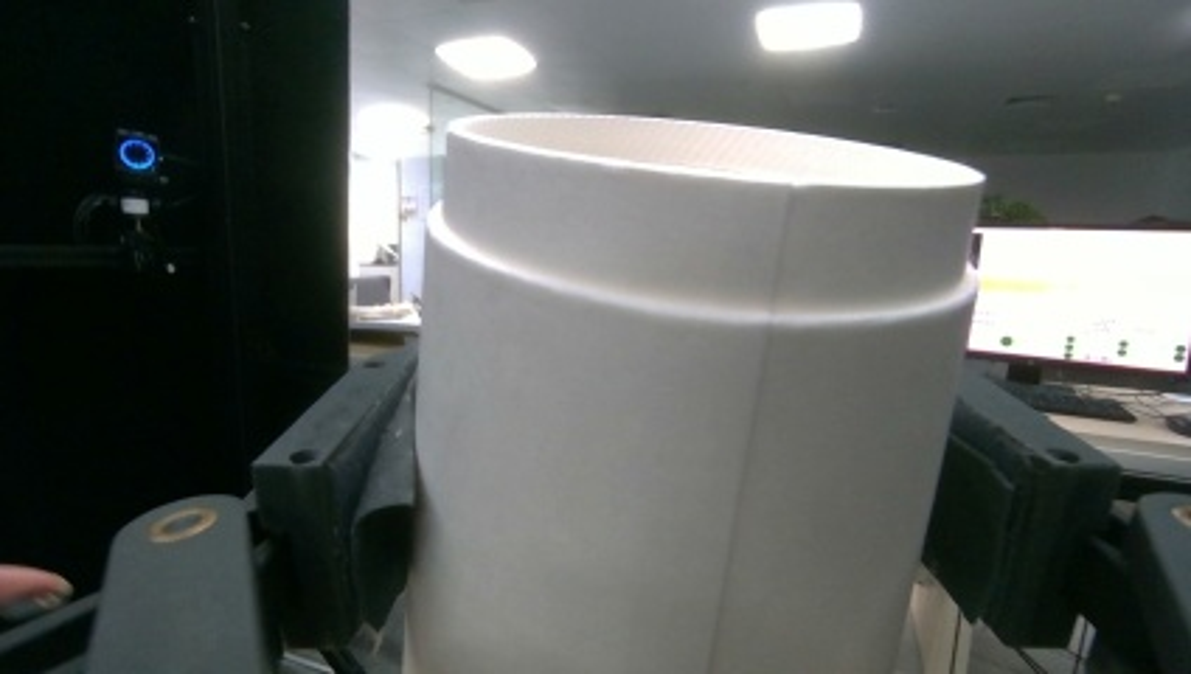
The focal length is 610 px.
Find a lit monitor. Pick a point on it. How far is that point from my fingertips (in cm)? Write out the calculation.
Where the fingertips would meet: pixel (642, 373), depth ~ 11.2 cm
Lit monitor: pixel (1080, 301), depth ~ 154.2 cm
Ahead = object depth - fingertip depth = 154.2 - 11.2 = 143.0 cm
Right of the fingertips ~ 122.8 cm
Down from the fingertips ~ -9.6 cm
Distance = sqrt(ahead**2 + right**2 + down**2) = sqrt(143.0**2 + 122.8**2 + (-9.6)**2) = 188.7 cm
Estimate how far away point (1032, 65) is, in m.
4.015
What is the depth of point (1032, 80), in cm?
427.1
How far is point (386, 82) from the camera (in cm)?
469.4
